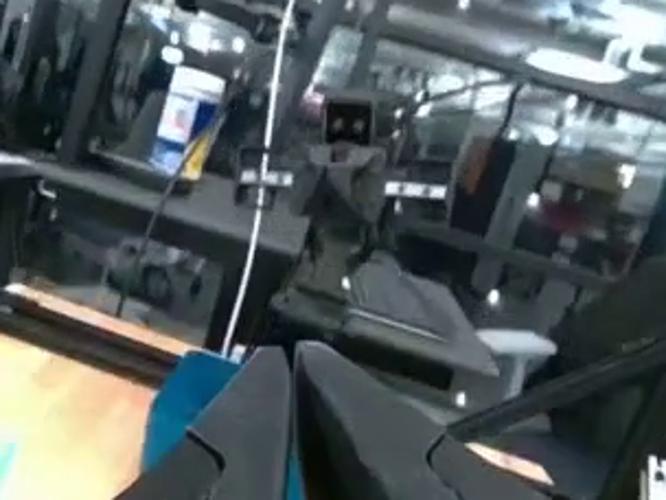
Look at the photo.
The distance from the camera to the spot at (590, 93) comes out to 375 cm.
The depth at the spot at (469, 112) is 381 cm.
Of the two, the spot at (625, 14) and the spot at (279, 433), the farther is the spot at (625, 14).
